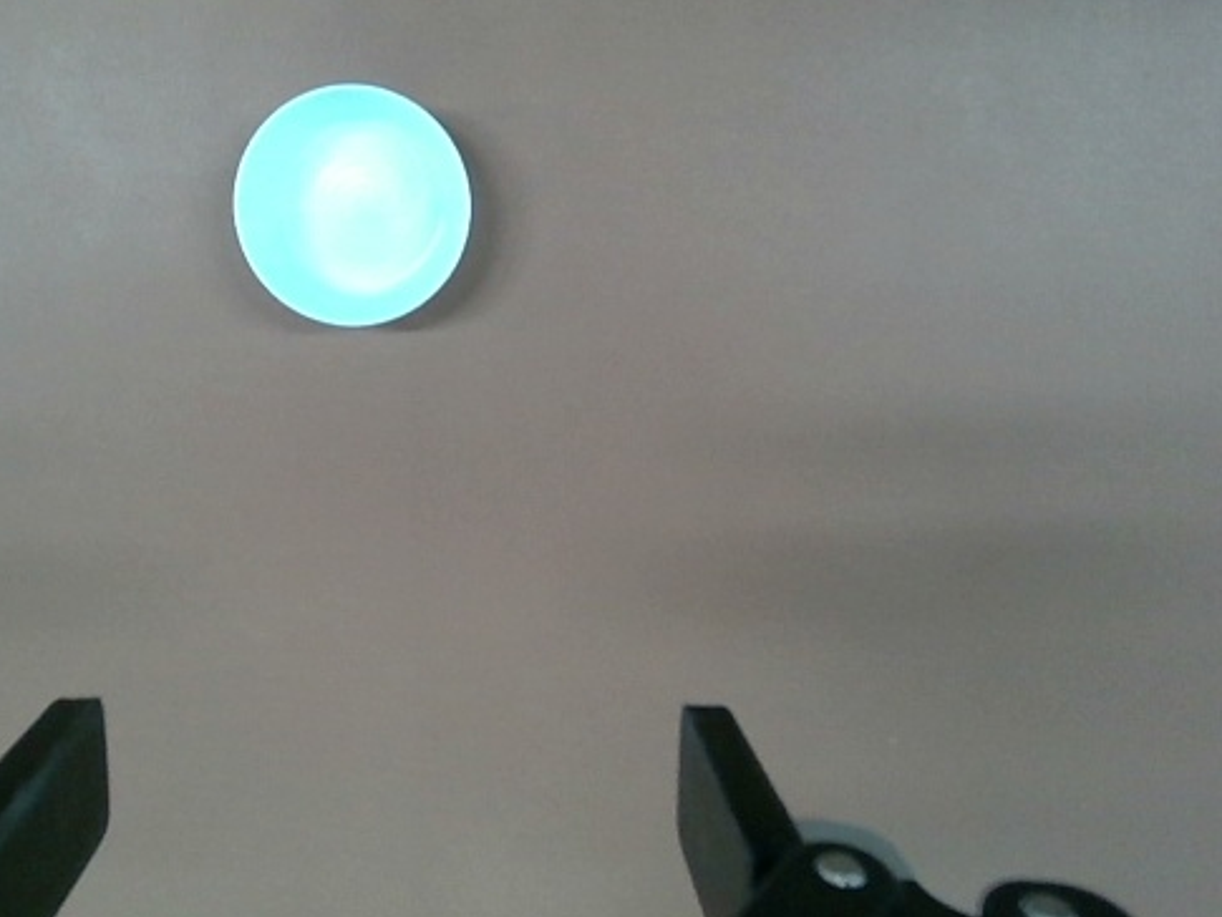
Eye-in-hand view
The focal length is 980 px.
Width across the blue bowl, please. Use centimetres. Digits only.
12.4

